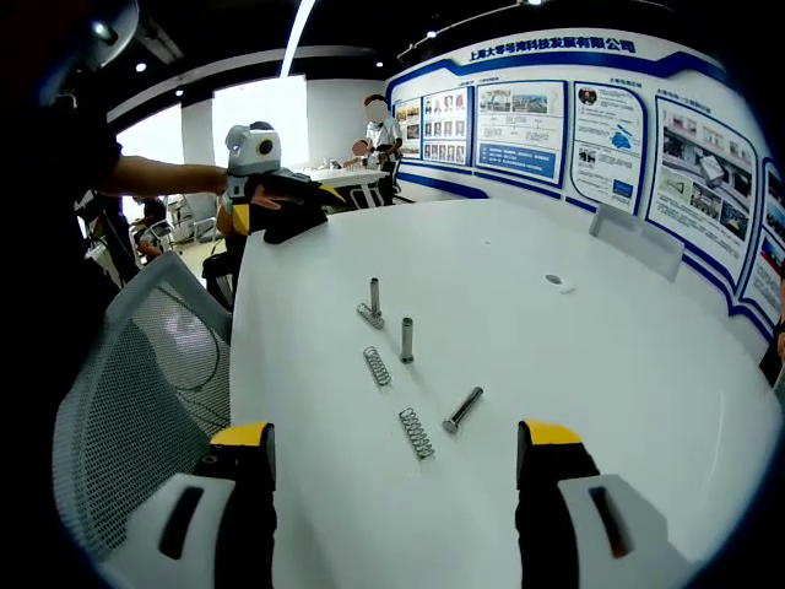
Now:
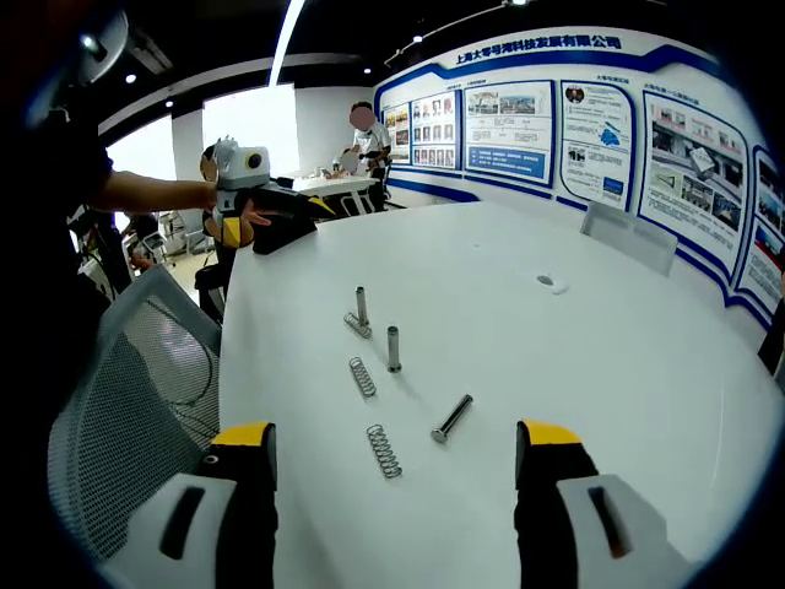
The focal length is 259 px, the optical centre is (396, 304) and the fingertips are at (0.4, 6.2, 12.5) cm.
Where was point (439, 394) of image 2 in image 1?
[450, 386]
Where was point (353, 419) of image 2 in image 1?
[367, 408]
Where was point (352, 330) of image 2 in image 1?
[365, 321]
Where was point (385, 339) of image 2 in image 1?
[399, 330]
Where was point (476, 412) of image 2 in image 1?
[486, 403]
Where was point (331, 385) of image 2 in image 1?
[344, 375]
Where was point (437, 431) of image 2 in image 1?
[448, 421]
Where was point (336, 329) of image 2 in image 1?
[349, 319]
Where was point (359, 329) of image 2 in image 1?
[372, 320]
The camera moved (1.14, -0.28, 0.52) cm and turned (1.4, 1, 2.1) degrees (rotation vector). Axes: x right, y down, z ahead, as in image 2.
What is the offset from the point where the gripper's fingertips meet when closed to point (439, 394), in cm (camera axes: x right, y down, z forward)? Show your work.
Match in image 1: (450, 386)
Lens distortion: small
Without the rotation = (450, 386) rotated by (-1.4, -1, -2.1) degrees = (449, 391)
Shift in x = 449 − 439 = 10 px
Pixels from centre = 449 − 396 = 53 px
Depth = (focal length × move right − pixels from centre × move ahead) ÷ shift = (259 × 1.14 − 53 × 0.52) ÷ 10 = (295.26 − 27.56) ÷ 10 = 267.7 ÷ 10 = 26.8 cm
Right of the camera ≈ 4.6 cm
Down from the camera ≈ 9.8 cm
Offset = (right, down, depth) − fingertips = (4.6, 9.8, 26.8) − (0.4, 6.2, 12.5) = (4.2, 3.6, 14.3) cm
If I closed now, would that point be between the fingertips? no
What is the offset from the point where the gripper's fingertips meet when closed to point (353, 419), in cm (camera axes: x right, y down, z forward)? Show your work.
Match in image 1: (367, 408)
Lens distortion: too large to triangulate
Depth ≈ 23.9 cm
Right of the camera ≈ -4.3 cm
Down from the camera ≈ 11.5 cm
Offset = (right, down, depth) − fingertips = (-4.3, 11.5, 23.9) − (0.4, 6.2, 12.5) = (-4.7, 5.3, 11.4) cm
If I closed now, would that point be between the fingertips? no
